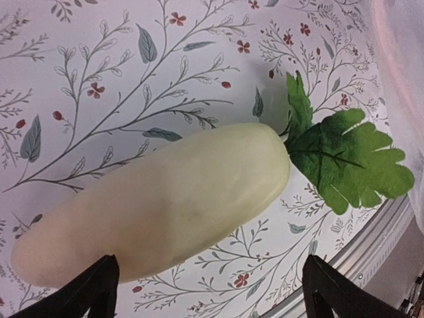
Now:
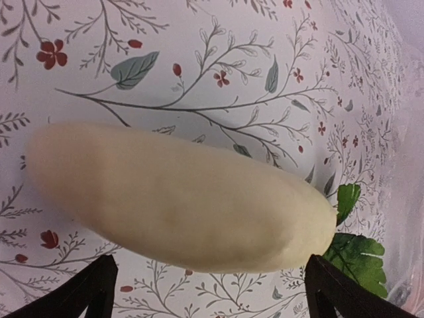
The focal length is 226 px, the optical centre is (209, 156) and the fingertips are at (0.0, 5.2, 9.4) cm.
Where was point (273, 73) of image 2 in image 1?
[145, 41]
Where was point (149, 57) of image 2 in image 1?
[34, 124]
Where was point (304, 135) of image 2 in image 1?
[222, 68]
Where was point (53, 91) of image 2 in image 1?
[1, 194]
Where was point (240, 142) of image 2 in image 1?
[148, 126]
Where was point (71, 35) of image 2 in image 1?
out of view
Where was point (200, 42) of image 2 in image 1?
[60, 78]
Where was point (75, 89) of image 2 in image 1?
[10, 183]
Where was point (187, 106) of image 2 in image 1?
[83, 135]
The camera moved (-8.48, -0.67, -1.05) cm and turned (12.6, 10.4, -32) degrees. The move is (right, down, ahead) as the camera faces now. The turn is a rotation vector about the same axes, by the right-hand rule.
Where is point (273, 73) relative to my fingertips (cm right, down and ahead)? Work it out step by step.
In image 1: (145, 41)
Lens distortion: large, but it mostly cancels out here
Corrected for the turn = (145, 41) rotated by (-12.6, -10.4, 32) degrees = (164, 67)
Shift in x = 164 - 273 = -109 px
Pixels from centre = 164 - 209 = -45 px
Depth = (focal length × move right - pixels from centre × move ahead) / shift = (226 × (-8.48) - (-45) × (-1.05)) / (-109) = (-1916.48 - 47.25) / (-109) = -1963.73 / (-109) = 18.0 cm
Right of the camera ≈ 5.5 cm
Down from the camera ≈ -7.1 cm
Offset = (right, down, depth) - fingertips = (5.5, -7.1, 18.0) - (0.0, 5.2, 9.4) = (5.5, -12.3, 8.6) cm
Between the fingers? no
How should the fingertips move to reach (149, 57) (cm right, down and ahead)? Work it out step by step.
In image 1: (34, 124)
Lens distortion: too large to triangulate
Estimated depth ≈ 12.4 cm
Right of the camera ≈ -3.6 cm
Down from the camera ≈ -5.9 cm
Offset = (right, down, depth) - fingertips = (-3.6, -5.9, 12.4) - (0.0, 5.2, 9.4) = (-3.6, -11.1, 3.0) cm
Between the fingers? no
